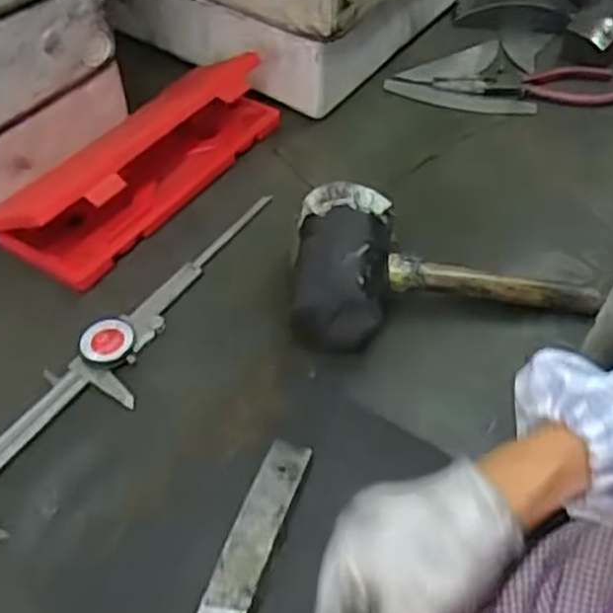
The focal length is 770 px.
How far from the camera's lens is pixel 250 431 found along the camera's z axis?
0.535 meters

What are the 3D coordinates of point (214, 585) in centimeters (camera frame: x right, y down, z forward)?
(-4.7, 14.8, 44.8)

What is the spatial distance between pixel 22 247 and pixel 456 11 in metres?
0.546

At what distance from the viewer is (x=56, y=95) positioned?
2.064 feet

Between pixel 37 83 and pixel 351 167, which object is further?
pixel 351 167

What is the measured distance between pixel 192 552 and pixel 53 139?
360mm

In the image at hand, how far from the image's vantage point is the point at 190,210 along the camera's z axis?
0.665m

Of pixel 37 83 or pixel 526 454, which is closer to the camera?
pixel 526 454

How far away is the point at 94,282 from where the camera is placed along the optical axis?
2.029 feet

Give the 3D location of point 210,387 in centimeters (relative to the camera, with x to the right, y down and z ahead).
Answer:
(-6.4, 5.4, 56.3)

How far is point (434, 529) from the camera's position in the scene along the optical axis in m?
0.370

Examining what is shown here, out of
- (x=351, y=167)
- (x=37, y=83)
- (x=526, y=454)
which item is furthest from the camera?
(x=351, y=167)

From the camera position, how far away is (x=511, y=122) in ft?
2.459

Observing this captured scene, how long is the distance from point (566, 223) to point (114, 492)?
42.4 cm

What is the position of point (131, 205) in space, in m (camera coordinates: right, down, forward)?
(-0.145, -0.088, 0.667)

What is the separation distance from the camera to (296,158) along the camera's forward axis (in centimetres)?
70.0

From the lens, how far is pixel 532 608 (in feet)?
1.878

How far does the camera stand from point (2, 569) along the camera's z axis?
1.611 ft

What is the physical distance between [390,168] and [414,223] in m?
0.074

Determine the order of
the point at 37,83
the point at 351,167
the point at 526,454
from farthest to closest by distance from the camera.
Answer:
the point at 351,167 > the point at 37,83 > the point at 526,454

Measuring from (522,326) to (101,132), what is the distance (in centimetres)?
40.5

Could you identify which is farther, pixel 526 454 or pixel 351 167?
pixel 351 167

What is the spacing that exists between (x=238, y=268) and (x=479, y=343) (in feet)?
0.655
